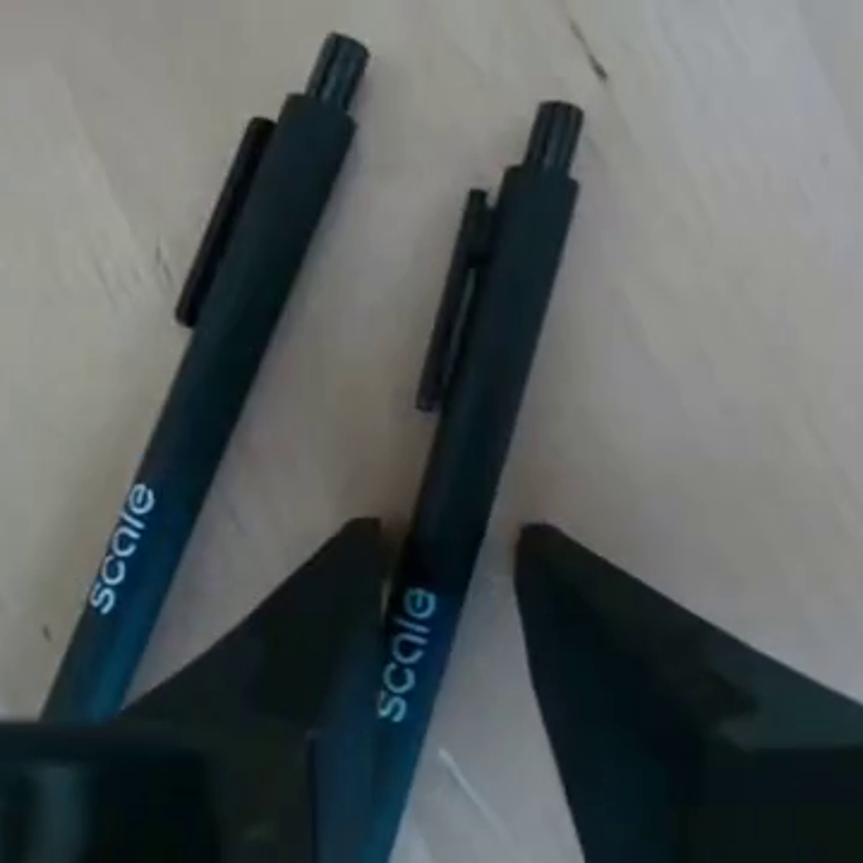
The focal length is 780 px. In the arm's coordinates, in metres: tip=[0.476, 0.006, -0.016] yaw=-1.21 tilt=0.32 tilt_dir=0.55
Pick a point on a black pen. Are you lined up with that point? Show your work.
Black pen: at (473, 394)
Where the gripper would land: (446, 565)
Error right in the picture ≈ 0.003 m
Error up in the picture ≈ 0.024 m
Picture right, in the arm's axes = (cos(yaw), sin(yaw)) = (cos(-1.21), sin(-1.21)) = (0.353, -0.936)
Picture up, in the arm's axes = (-sin(yaw), cos(yaw)) = (0.936, 0.353)
Move = error right × picture right + error up × picture up = 0.003 × (0.353, -0.936) + 0.024 × (0.936, 0.353) = (0.024, 0.006) m
Target = tip + move = (0.476, 0.006) + (0.024, 0.006) = (0.500, 0.012) m
Length of the move = √(0.024² + 0.006²) = 0.025 m
Lined up (within 0.02 m)? 0.025 ≥ 0.02, so no
